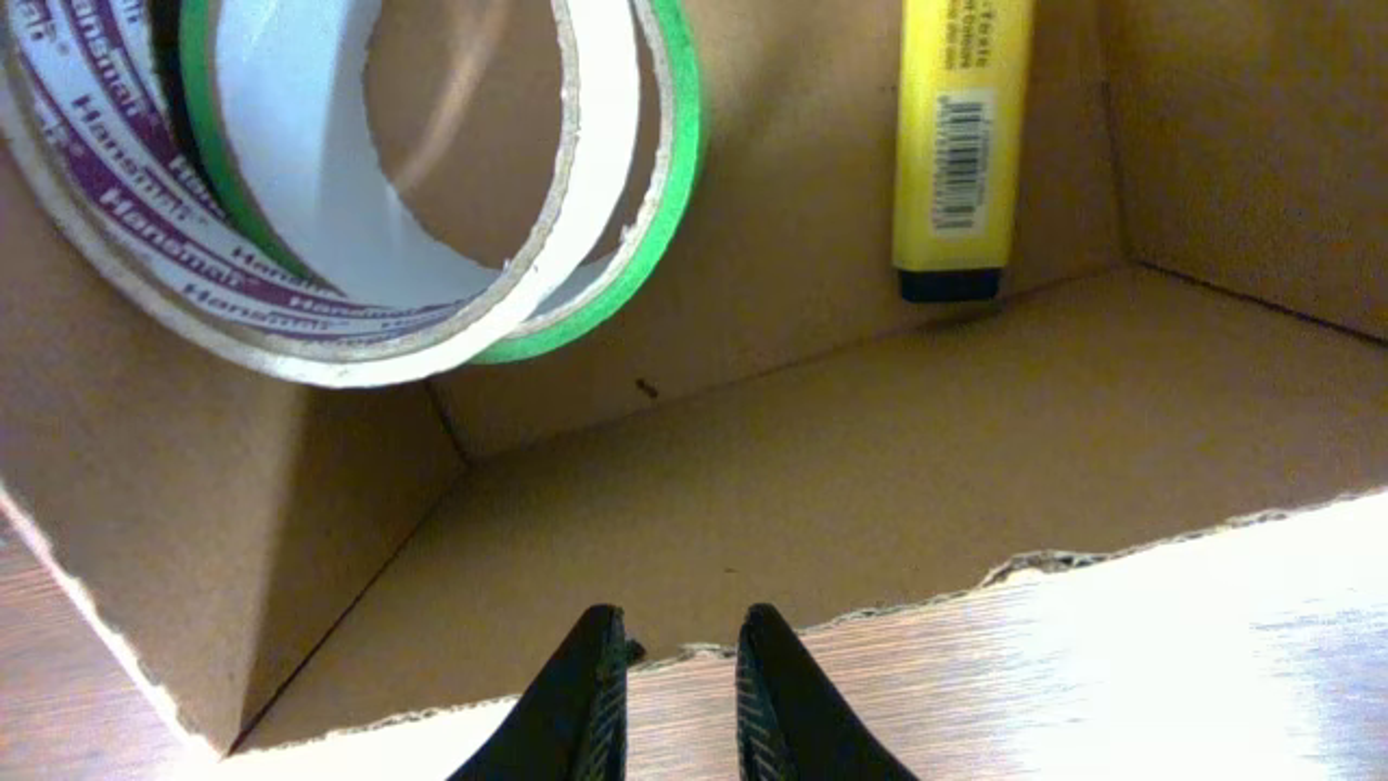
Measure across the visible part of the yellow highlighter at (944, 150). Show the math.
Real size ≈ 2.7 cm
Edges: (897, 148), (1021, 154)
Apparent size = √((1021 − 897)² + (154 − 148)²) = 124 px
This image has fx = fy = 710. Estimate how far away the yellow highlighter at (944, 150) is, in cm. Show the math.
Distance = focal length × real size ÷ apparent size = 710 × 2.7 ÷ 124 = 15.5 cm
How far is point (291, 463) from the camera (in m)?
0.138
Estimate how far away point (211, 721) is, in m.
0.114
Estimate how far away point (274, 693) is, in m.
0.127
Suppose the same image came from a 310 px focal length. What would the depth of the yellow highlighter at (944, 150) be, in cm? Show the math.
Distance = focal length × real size ÷ apparent size = 310 × 2.7 ÷ 124 = 6.8 cm
